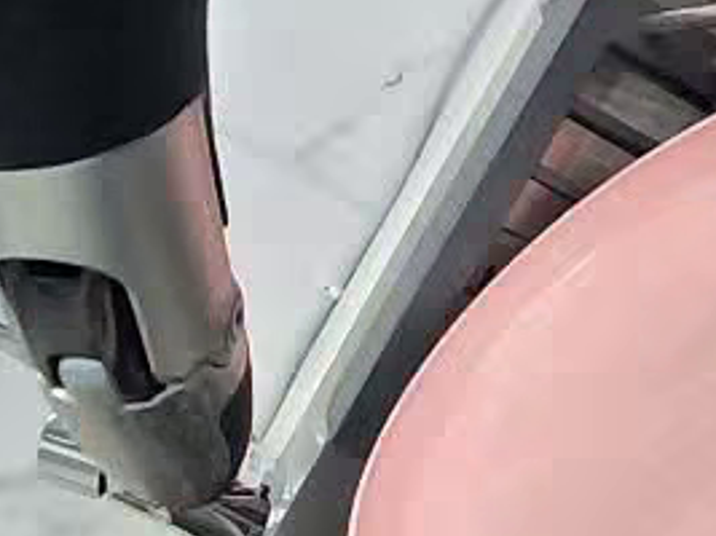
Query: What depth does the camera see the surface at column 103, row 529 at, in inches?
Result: Close to 18.7 inches.
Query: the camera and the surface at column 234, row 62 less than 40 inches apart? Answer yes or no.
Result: Yes
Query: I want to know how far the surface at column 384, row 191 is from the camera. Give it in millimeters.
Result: 481 millimeters from the camera.
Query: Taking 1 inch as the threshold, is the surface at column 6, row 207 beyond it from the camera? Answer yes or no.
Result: Yes
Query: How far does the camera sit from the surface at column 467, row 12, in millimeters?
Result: That's 475 millimeters.
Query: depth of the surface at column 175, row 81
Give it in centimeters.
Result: About 6.5 centimeters.
